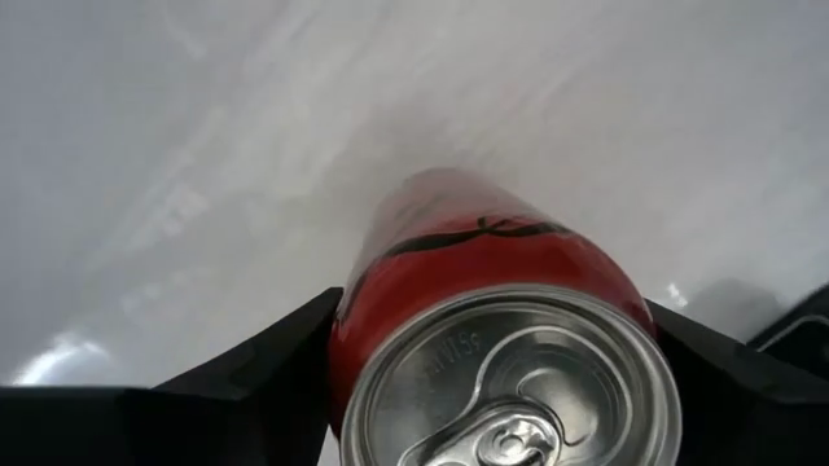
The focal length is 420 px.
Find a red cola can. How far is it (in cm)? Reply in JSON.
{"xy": [499, 369], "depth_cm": 7.2}
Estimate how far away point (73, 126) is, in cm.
21.1
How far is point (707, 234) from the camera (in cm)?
22.5
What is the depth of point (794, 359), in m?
0.230
